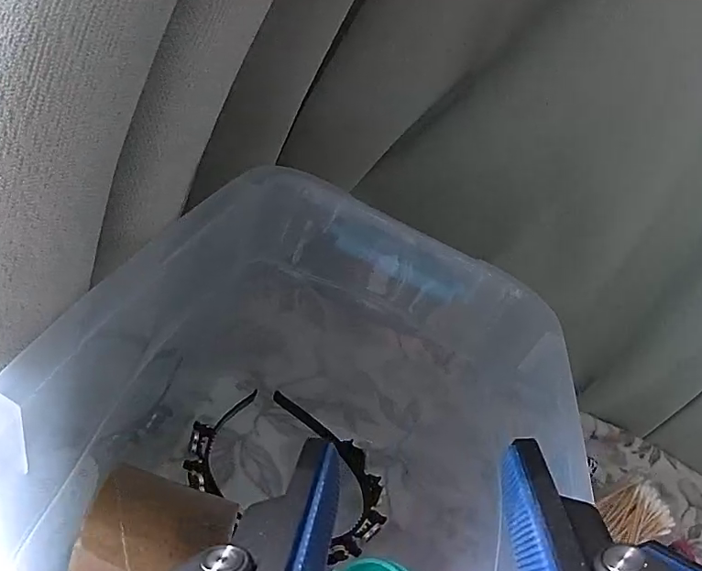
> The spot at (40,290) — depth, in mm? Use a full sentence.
Along the camera's viewing axis, the spot at (40,290) is 154 mm out.
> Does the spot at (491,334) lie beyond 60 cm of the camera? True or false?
False.
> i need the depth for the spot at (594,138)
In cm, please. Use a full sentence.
Relative to the camera, the spot at (594,138) sits at a depth of 39.6 cm.
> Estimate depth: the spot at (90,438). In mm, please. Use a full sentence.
The camera sees the spot at (90,438) at a depth of 199 mm.
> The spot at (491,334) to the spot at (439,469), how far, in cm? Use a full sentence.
The distance from the spot at (491,334) to the spot at (439,469) is 12.9 cm.
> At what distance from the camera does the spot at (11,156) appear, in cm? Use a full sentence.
From the viewpoint of this photo, the spot at (11,156) is 11.8 cm away.
